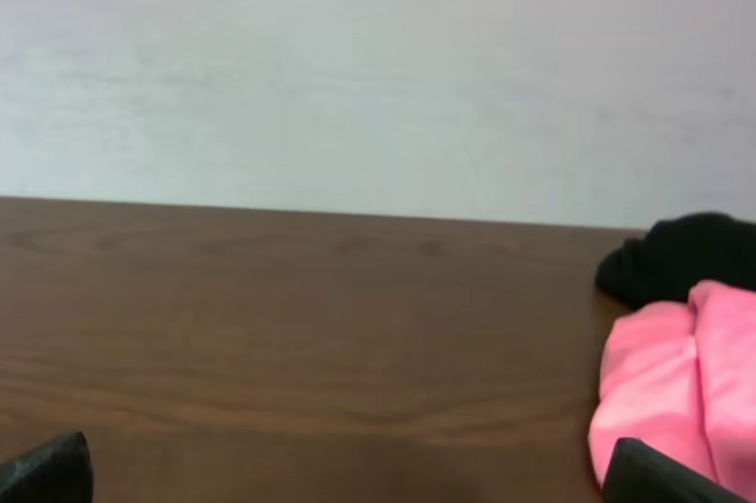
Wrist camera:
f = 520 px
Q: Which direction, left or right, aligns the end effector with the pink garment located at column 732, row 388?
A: right
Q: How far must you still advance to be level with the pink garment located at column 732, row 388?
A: 0.169 m
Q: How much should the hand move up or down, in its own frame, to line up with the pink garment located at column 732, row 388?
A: down: 0.100 m
